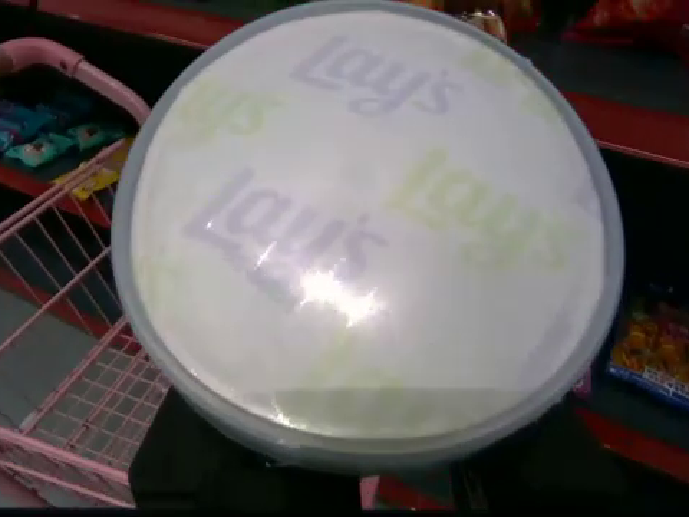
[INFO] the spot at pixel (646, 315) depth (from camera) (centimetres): 75.9
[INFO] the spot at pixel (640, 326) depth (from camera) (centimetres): 74.2
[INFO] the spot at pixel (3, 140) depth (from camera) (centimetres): 117.5
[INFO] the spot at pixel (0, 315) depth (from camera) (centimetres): 137.5
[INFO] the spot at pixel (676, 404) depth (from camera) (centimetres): 66.5
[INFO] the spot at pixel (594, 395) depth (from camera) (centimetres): 68.5
